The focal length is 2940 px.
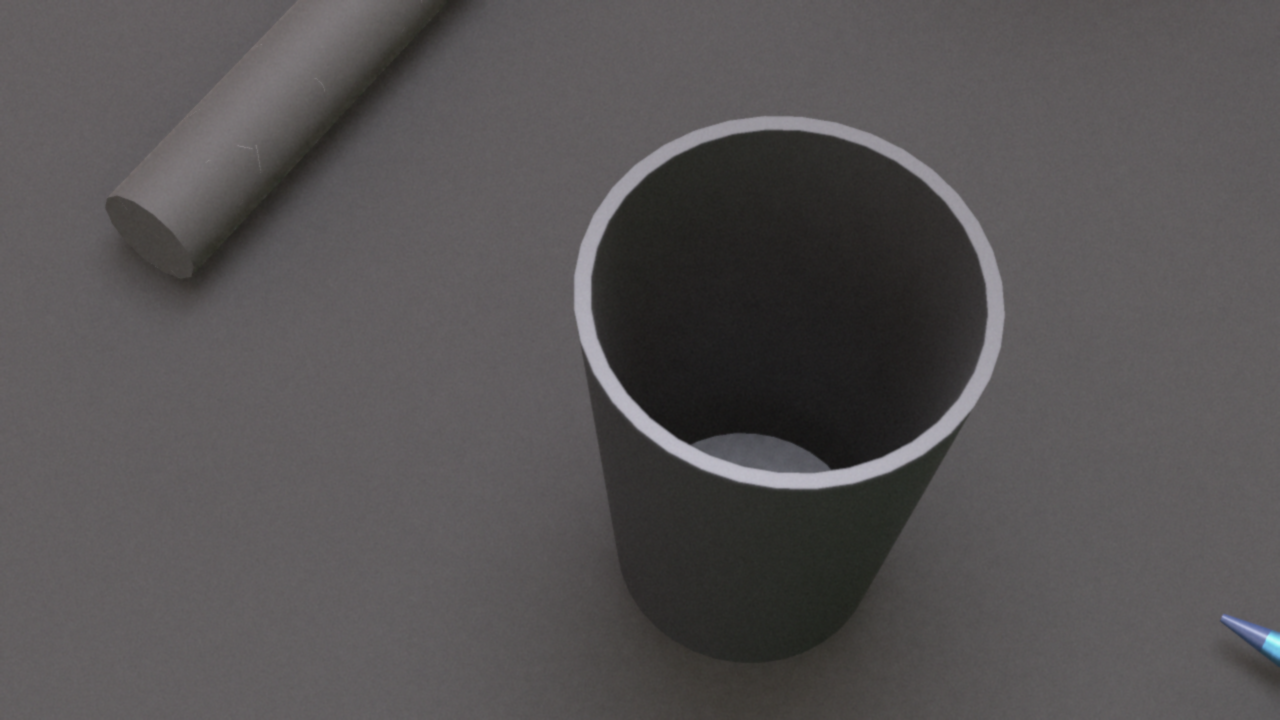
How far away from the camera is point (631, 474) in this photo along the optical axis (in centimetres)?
54.8

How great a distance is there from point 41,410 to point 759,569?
0.569 feet

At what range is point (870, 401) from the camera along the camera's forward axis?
23.83 inches

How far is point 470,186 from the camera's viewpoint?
2.194 feet

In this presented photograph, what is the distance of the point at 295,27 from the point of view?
0.658 meters

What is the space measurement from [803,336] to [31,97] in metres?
0.195

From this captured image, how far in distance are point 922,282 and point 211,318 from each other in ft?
0.558

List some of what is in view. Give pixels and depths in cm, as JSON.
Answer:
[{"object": "cup", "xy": [778, 365], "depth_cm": 61.5}]

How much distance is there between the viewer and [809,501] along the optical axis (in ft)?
1.717

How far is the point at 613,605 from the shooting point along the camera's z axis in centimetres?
61.9

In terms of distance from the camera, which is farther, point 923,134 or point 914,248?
point 923,134

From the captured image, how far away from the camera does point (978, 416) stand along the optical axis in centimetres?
64.5

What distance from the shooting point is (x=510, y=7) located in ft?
2.275

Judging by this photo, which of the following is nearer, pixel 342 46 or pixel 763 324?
pixel 763 324

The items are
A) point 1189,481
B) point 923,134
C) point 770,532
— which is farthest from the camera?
point 923,134

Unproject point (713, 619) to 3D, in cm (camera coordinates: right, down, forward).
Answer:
(1.5, 5.2, 59.1)

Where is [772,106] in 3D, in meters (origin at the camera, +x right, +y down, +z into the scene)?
(0.031, -0.059, 0.683)

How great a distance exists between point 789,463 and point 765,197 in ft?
0.273
